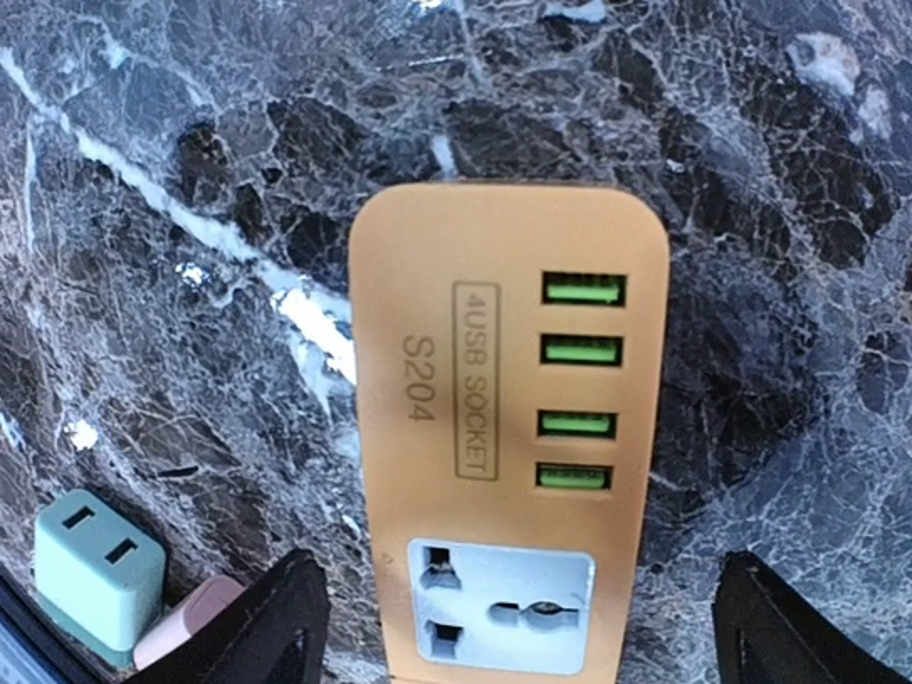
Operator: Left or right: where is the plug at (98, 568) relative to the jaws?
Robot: For the plug at (98, 568), it's left.
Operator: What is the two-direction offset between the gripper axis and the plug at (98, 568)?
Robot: It's 0.120 meters to the left and 0.034 meters down in the gripper's frame.
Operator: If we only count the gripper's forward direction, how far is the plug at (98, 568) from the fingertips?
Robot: 0.012 meters or so.
